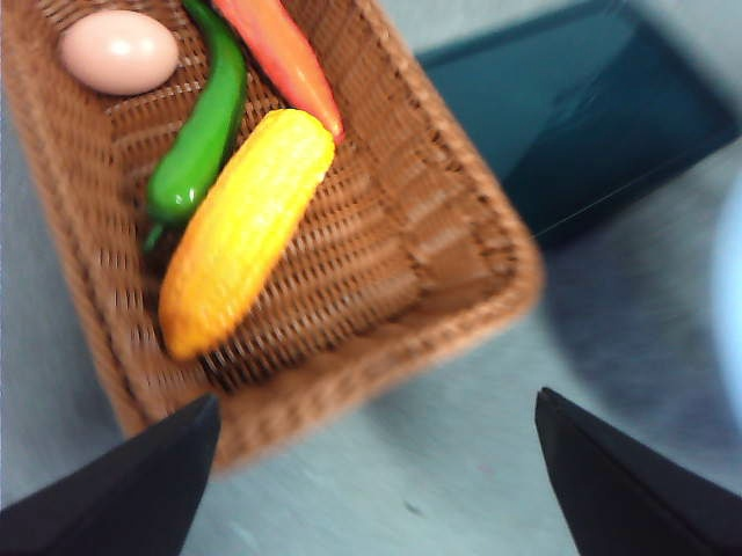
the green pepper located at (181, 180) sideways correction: left: 102 millimetres
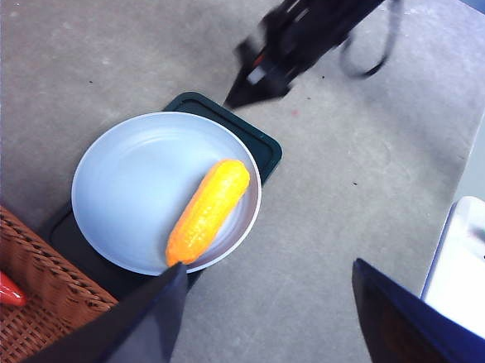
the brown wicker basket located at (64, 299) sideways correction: left: 186 millimetres
